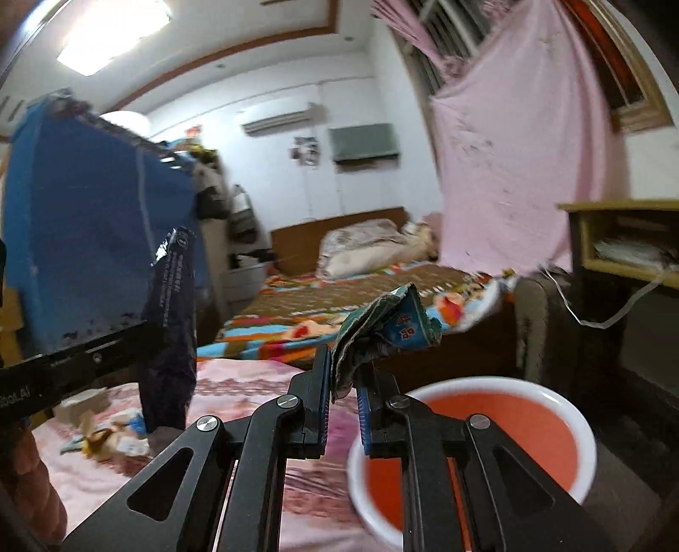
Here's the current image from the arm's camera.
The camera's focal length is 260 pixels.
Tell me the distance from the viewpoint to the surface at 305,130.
~98.1 inches
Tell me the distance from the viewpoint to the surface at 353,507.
~6.5 inches
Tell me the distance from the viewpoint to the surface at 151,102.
~85.6 inches
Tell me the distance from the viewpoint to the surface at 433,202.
~78.3 inches
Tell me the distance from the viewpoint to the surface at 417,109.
~67.6 inches
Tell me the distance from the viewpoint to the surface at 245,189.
~101.2 inches
